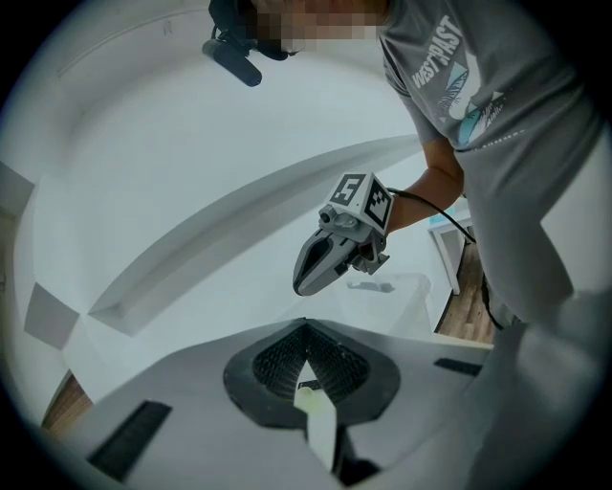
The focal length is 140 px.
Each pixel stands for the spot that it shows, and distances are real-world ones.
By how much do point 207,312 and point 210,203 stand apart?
39.2cm

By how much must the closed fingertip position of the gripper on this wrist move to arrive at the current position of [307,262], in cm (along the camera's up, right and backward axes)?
(2.7, -0.7, -11.2)

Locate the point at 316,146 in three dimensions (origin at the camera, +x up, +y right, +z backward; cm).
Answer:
(38.8, 3.9, -50.0)

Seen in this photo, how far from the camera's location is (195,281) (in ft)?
1.48

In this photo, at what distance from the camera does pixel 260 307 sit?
510mm

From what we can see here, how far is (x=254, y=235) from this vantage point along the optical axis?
1.781 feet

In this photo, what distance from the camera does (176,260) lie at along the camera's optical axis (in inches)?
17.10

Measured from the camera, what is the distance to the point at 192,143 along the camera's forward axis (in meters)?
0.35

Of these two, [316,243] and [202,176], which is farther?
[202,176]

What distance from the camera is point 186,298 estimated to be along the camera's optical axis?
431mm

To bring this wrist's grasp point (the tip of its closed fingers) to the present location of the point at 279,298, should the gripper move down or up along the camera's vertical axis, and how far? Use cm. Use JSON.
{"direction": "down", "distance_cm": 15.0}

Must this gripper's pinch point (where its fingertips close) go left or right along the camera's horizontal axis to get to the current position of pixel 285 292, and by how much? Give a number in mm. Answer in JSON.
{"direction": "left", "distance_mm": 93}

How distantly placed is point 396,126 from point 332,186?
31.33 inches

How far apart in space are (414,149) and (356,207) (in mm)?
1613

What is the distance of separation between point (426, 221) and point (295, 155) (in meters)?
1.05

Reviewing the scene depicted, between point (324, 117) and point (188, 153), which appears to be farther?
point (324, 117)

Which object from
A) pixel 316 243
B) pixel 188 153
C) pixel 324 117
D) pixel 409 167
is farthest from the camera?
pixel 409 167

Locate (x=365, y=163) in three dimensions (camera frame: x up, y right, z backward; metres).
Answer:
(0.517, 0.367, -0.794)

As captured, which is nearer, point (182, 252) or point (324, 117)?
point (182, 252)

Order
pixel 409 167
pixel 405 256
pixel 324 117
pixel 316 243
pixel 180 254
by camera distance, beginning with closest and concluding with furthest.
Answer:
pixel 316 243, pixel 180 254, pixel 324 117, pixel 405 256, pixel 409 167

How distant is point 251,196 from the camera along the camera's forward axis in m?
0.49

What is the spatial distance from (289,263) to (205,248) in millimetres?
331

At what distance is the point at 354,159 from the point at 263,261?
74.9 cm

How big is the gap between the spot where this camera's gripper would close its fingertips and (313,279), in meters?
0.08

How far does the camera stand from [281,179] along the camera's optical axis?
1.679 feet

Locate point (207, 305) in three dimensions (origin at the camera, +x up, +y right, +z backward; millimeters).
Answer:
(-223, -371, -451)

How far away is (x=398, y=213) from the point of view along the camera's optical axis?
24.8cm
